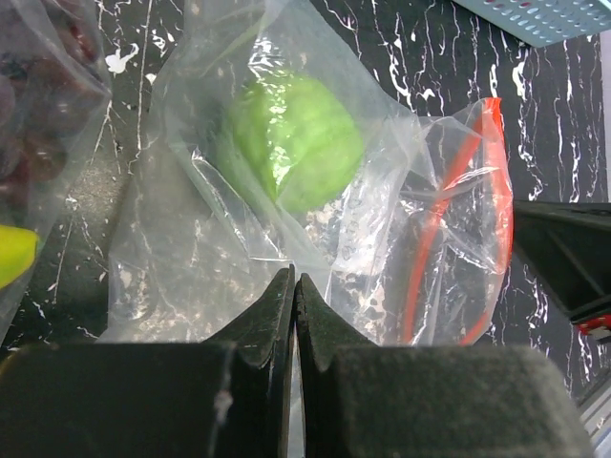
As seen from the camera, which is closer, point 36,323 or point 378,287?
point 36,323

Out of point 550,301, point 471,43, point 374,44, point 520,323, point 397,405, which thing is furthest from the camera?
point 550,301

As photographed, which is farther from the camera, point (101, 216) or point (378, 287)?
point (378, 287)

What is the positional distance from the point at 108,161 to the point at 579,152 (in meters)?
0.567

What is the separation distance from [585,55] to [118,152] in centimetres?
60.1

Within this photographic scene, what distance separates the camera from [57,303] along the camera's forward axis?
6.90 inches

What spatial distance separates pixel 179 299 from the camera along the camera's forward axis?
20.7cm

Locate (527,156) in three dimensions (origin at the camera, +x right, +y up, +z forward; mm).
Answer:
(257, 84, 416)

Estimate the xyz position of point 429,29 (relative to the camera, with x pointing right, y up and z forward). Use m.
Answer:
(0.112, 0.174, 0.319)

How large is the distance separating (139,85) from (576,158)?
535 millimetres

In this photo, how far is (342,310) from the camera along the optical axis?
258 millimetres

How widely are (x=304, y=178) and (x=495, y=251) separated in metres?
0.133

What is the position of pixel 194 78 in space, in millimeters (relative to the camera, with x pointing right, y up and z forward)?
(-56, 83, 201)

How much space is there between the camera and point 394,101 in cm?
29.6

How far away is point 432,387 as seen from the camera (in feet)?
0.102

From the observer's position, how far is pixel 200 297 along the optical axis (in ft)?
0.701

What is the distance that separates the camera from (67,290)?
17.7 centimetres

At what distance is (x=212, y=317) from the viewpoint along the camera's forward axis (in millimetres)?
218

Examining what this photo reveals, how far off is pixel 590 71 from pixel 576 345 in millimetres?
375

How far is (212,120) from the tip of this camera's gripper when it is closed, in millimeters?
104

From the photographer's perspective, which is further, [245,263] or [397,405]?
[245,263]

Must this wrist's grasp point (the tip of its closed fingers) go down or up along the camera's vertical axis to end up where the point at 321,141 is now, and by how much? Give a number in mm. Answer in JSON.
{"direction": "up", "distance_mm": 60}

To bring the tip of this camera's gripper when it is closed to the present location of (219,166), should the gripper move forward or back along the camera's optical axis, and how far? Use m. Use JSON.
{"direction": "forward", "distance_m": 0.049}

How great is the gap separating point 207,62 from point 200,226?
8.9 centimetres

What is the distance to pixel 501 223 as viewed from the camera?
0.739 ft

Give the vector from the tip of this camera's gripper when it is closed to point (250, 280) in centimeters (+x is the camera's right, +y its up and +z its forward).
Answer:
(-2.7, -1.0, 7.4)

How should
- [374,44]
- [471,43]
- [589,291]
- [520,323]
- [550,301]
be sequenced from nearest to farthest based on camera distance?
[589,291] → [374,44] → [471,43] → [520,323] → [550,301]
